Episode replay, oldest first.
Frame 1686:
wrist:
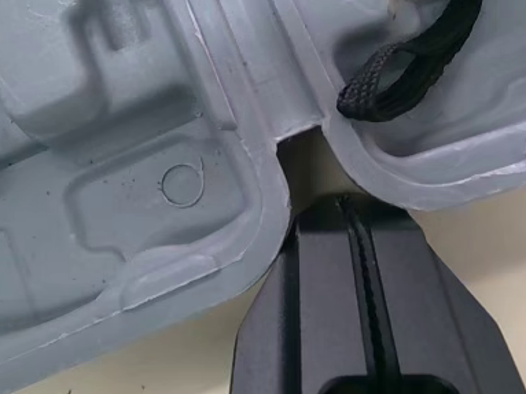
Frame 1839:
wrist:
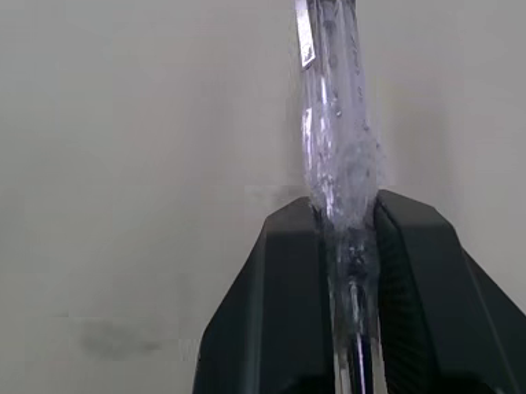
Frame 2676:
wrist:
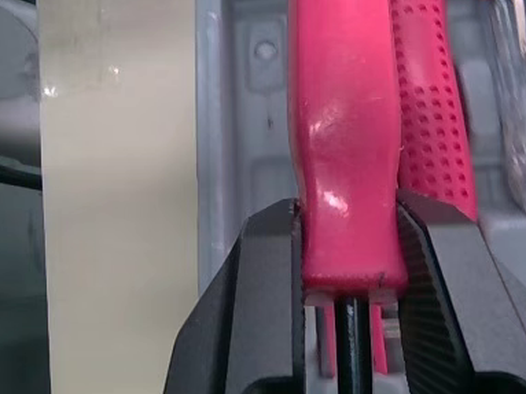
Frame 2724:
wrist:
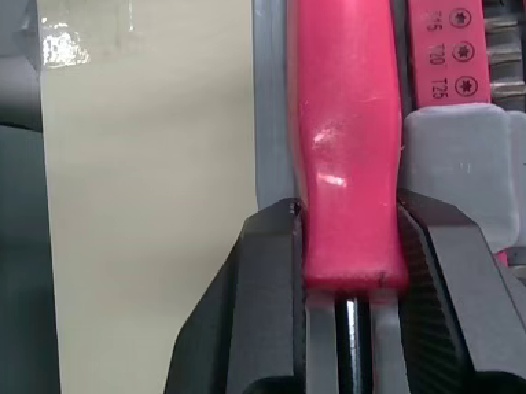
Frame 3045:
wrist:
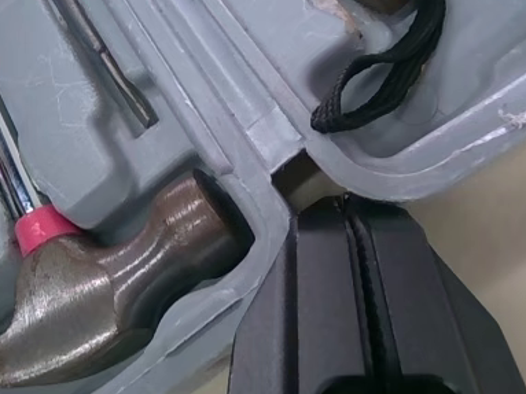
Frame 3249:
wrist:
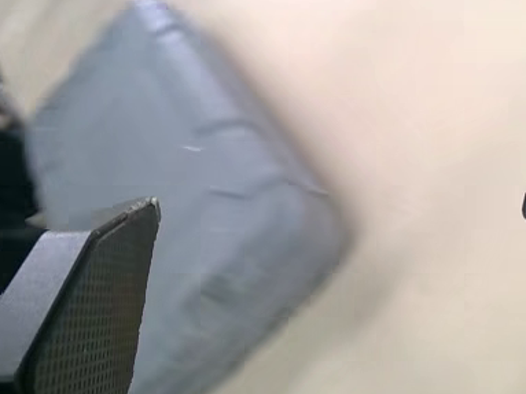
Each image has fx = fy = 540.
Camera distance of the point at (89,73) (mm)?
About 293 mm

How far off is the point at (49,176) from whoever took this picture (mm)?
About 285 mm

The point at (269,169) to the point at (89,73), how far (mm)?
About 148 mm

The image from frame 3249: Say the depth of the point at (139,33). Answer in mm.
About 274 mm

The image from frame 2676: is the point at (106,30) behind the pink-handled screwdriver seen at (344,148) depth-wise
Yes

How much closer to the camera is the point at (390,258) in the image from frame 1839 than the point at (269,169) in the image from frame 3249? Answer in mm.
120 mm

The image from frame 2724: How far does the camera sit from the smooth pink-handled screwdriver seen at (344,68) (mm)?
About 93 mm

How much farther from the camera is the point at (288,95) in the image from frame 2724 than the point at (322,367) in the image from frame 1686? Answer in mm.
40 mm

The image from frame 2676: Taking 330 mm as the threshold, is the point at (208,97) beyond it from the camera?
No

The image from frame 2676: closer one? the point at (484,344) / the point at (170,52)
The point at (484,344)

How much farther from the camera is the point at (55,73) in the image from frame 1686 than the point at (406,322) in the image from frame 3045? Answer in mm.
29 mm

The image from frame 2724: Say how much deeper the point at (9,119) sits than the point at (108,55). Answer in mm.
About 115 mm

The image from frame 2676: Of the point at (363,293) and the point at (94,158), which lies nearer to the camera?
The point at (363,293)

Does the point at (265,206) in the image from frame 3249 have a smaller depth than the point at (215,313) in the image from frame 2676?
No

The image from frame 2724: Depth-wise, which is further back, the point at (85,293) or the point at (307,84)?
The point at (85,293)

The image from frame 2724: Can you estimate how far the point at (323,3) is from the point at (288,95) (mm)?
About 18 mm

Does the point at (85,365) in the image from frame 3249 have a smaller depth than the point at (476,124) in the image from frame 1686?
Yes

